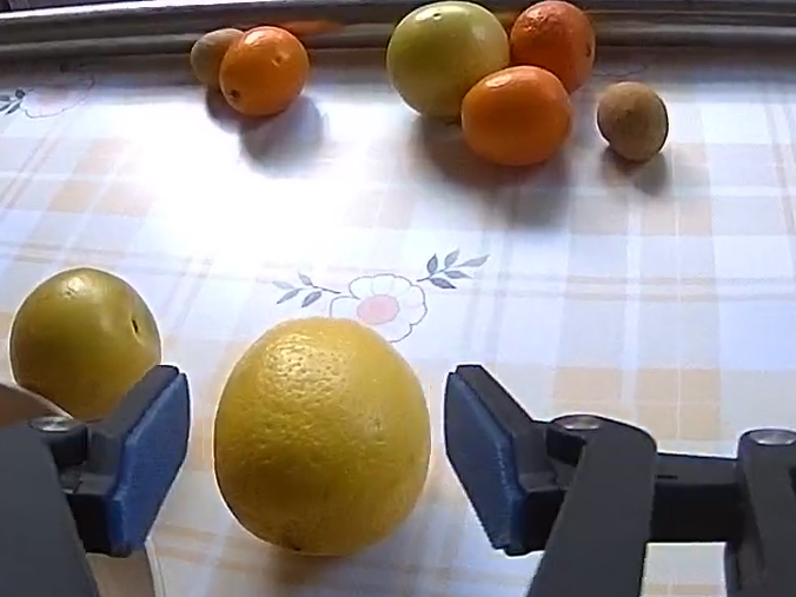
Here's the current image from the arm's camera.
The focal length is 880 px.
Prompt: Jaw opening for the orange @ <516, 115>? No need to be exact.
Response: 4 centimetres

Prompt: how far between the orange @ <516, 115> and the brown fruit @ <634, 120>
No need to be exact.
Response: 4 centimetres

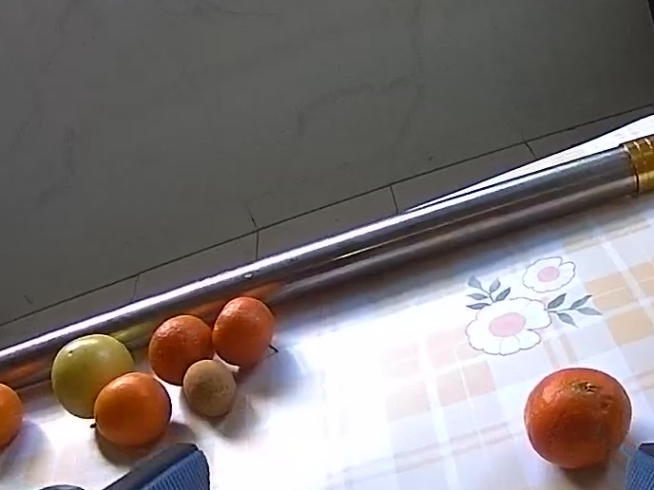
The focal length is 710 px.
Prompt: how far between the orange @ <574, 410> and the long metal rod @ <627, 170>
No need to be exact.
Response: 18 centimetres

